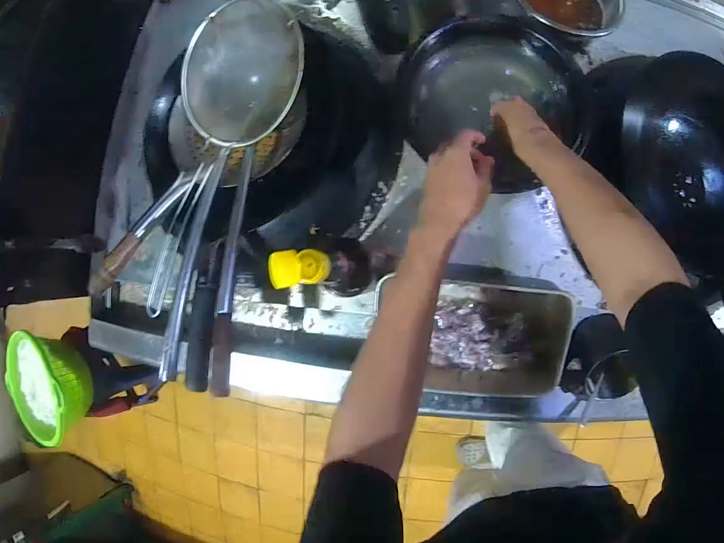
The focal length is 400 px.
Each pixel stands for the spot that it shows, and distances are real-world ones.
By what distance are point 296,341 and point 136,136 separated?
0.557 meters

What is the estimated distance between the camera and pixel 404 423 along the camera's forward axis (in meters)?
0.344

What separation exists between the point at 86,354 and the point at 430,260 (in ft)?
3.779

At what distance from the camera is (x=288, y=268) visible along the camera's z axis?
327 mm

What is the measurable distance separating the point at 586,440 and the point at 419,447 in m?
0.616

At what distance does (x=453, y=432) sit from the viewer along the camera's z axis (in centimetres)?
122.1

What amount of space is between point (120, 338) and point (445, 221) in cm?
66.9

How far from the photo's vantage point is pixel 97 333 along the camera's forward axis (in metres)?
0.702

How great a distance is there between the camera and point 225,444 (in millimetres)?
1435

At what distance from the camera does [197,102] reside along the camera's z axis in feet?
1.865

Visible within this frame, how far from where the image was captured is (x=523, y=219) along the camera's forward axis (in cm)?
57.9

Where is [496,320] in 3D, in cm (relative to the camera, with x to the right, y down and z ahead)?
(20.3, 7.4, 57.2)

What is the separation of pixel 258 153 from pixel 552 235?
495 millimetres

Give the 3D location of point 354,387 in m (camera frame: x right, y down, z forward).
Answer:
(-0.008, 0.107, 0.353)

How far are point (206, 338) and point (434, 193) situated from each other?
36.8 cm

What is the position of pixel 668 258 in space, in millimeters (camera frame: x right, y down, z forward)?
(262, -10, 265)

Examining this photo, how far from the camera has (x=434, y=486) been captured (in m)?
1.244

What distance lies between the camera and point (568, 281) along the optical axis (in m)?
0.563
